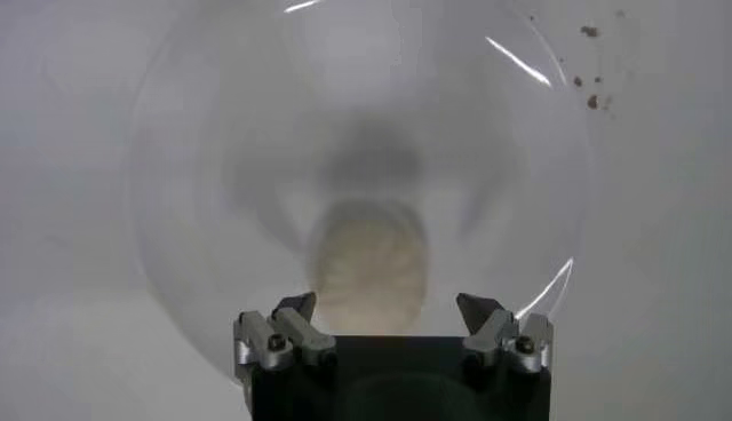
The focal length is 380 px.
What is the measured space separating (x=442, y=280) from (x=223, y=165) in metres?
0.18

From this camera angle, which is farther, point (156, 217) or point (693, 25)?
point (693, 25)

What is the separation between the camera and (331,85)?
0.891 feet

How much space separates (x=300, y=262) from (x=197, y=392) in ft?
0.39

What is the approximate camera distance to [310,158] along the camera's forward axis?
0.27 meters

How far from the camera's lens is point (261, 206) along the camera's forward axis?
26.8 cm

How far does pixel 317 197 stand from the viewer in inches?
10.77

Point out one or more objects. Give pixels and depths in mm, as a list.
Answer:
- baozi (368, 265): 277 mm

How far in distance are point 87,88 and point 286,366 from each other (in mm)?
247

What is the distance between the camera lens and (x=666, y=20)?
0.31 meters

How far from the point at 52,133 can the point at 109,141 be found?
37mm

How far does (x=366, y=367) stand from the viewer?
14.3 centimetres

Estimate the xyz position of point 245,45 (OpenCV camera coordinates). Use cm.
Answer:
(-8.6, -11.4, 25.5)

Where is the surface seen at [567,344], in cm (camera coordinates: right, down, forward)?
(16.0, 10.7, 30.1)

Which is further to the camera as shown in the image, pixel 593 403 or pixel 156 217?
pixel 593 403

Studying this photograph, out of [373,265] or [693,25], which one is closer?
[373,265]

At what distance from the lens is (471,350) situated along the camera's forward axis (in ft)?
0.48

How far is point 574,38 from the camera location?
0.30 metres
